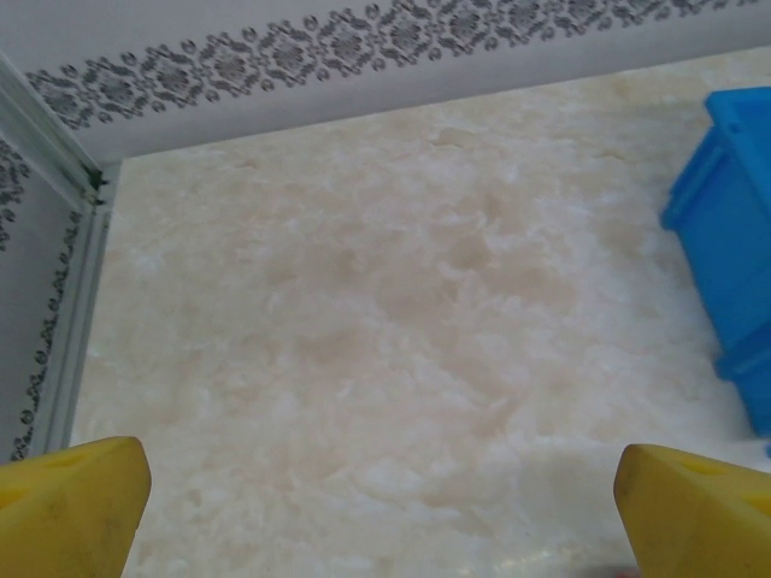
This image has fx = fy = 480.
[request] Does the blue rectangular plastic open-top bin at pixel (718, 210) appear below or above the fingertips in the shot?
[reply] above
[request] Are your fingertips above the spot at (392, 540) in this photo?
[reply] yes
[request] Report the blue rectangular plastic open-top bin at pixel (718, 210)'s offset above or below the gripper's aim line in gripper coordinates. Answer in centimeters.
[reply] 2.4 cm down
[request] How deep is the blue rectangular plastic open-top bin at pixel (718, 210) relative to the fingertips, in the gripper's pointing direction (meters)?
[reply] 0.266 m
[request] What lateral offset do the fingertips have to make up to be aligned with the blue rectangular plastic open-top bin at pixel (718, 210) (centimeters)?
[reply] 24.5 cm to the right
